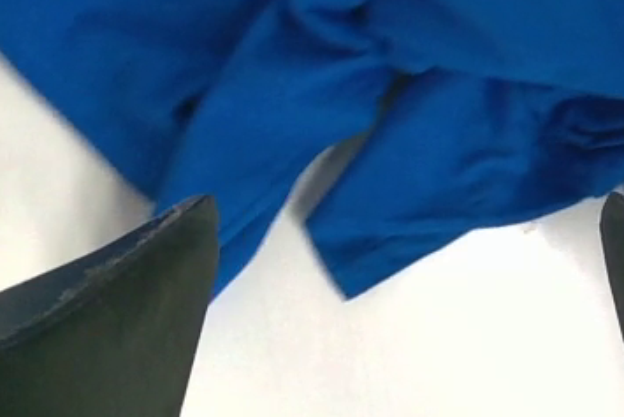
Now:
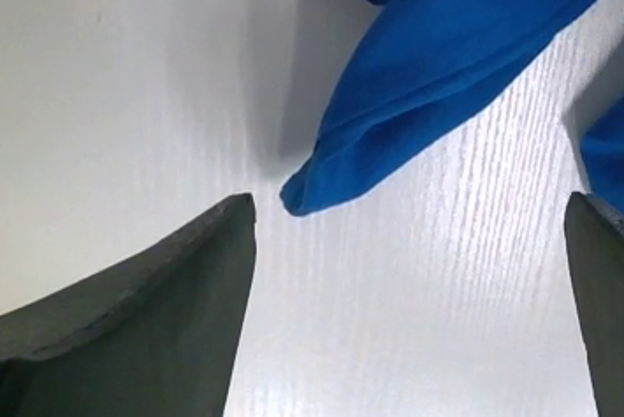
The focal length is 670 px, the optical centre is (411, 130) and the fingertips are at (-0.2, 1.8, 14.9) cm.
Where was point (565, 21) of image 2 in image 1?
[288, 182]
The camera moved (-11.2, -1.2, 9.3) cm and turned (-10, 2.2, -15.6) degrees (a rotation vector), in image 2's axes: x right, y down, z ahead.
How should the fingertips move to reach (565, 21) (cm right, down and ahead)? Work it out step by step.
In image 1: (288, 182)
Lens distortion: small
Corrected for the turn = (288, 182) rotated by (10, -2.2, 15.6) degrees = (267, 27)
Shift in x = 267 - 565 = -298 px
Pixels from centre = 267 - 411 = -144 px
Depth = (focal length * move right - pixels from centre * move ahead) / shift = (670 * (-11.2) - (-144) * 9.3) / (-298) = (-7504 - (-1339.2)) / (-298) = -6164.8 / (-298) = 20.7 cm
Right of the camera = (x - centre x) * depth / focal length = (565 - 411) * 20.7 / 670 = 4.8 cm
Down from the camera = (y - centre y) * depth / focal length = (21 - 130) * 20.7 / 670 = -3.4 cm
Offset = (right, down, depth) - fingertips = (4.8, -3.4, 20.7) - (-0.2, 1.8, 14.9) = (5.0, -5.2, 5.8) cm
Between the fingers? no
